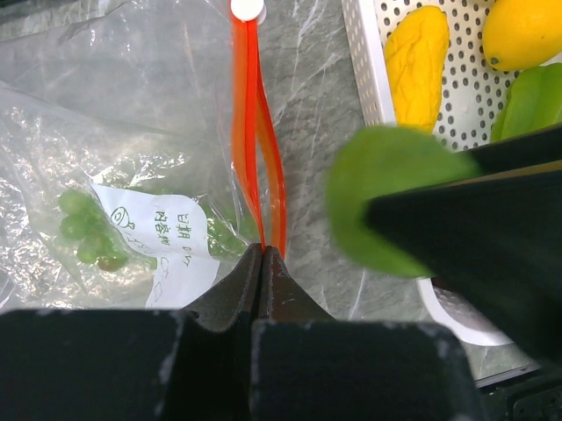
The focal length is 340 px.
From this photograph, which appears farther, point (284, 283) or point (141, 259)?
point (141, 259)

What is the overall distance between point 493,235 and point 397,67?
0.20 m

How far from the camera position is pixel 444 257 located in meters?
0.12

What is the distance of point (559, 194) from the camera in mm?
93

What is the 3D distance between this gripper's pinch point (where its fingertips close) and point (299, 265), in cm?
17.0

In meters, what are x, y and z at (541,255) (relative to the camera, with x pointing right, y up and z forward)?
(0.078, -0.013, 0.101)

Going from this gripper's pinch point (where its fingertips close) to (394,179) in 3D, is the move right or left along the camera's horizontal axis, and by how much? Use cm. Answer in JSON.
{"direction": "right", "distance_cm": 5.2}

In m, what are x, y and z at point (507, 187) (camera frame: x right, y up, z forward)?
(0.067, 0.008, 0.100)

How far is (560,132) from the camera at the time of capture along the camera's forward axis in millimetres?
151

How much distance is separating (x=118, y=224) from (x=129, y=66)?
0.12m

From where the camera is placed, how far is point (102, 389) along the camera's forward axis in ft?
0.10

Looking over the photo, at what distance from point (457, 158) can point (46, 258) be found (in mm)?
303

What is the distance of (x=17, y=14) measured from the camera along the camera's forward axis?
24.8cm

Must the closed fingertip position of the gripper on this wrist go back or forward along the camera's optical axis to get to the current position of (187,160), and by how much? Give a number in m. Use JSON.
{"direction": "forward", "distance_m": 0.135}

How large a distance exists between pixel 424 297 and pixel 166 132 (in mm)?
234

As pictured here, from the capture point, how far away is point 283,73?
0.29m

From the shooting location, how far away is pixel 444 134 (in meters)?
0.31

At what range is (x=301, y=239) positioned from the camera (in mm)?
311

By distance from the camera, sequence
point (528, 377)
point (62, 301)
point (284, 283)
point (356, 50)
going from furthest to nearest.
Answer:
point (528, 377)
point (62, 301)
point (356, 50)
point (284, 283)

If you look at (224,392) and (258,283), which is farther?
(258,283)

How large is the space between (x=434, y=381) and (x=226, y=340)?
0.03 metres

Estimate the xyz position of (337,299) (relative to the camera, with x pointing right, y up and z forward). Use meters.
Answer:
(0.055, -0.083, 0.327)

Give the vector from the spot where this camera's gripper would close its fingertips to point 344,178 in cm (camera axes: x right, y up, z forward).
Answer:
(3.5, 3.3, 0.3)

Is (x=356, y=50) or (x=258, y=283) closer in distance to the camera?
(x=258, y=283)

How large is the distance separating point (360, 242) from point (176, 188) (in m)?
0.19

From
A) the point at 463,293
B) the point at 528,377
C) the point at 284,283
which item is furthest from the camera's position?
the point at 528,377

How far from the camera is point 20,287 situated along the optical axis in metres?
0.28
